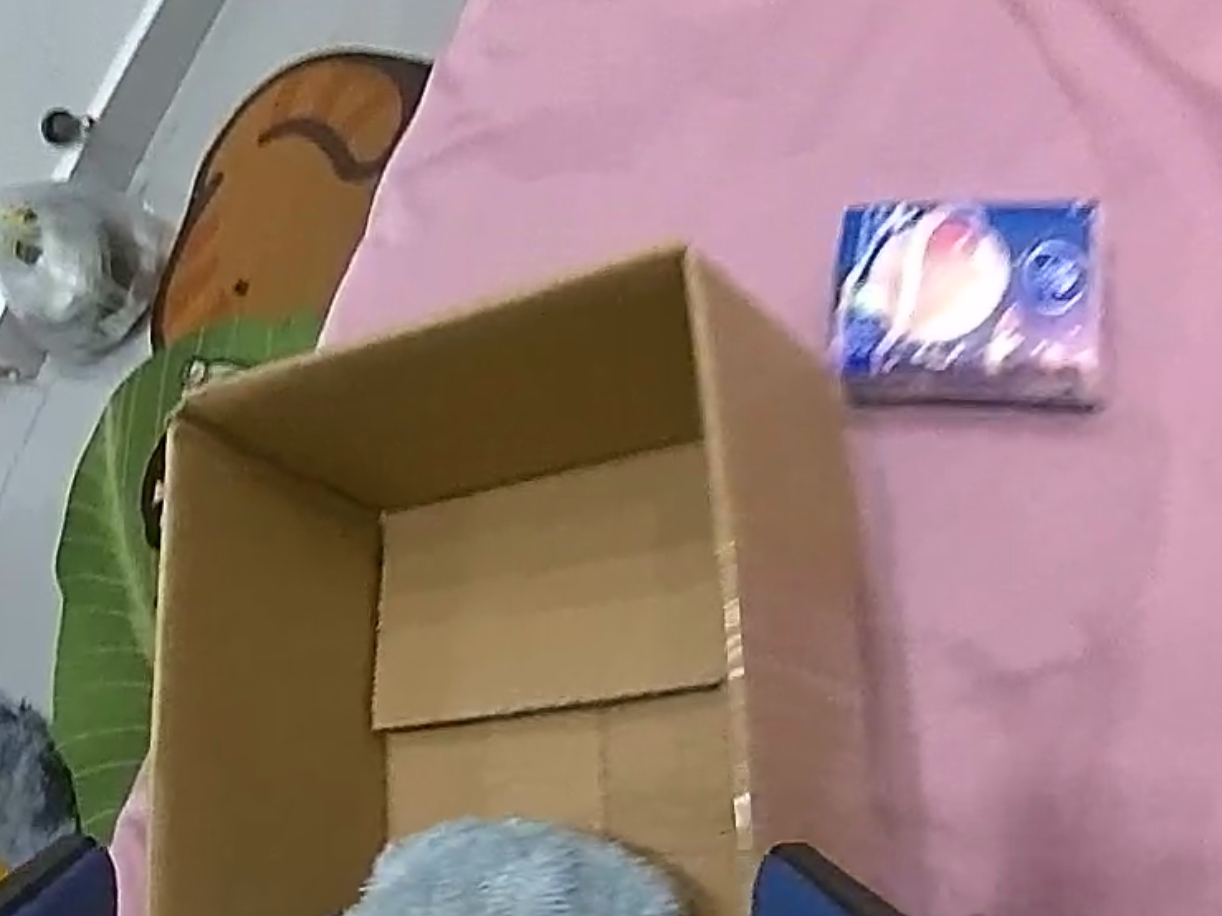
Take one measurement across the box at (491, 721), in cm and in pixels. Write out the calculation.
True size ≈ 17.5 cm
Opposite edges: (155, 696), (869, 750)
Size in pixels = sqrt((869 - 155)^2 + (750 - 696)^2) = 716 px
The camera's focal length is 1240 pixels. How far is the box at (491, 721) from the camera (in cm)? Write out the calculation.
Distance from the camera = focal length * true size / size in pixels = 1240 * 17.5 / 716 = 30.3 cm
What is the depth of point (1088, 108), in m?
0.30
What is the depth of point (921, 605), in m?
0.30
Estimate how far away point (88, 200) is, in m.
1.21
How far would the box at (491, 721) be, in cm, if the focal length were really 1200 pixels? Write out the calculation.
Distance from the camera = focal length * true size / size in pixels = 1200 * 17.5 / 716 = 29.3 cm
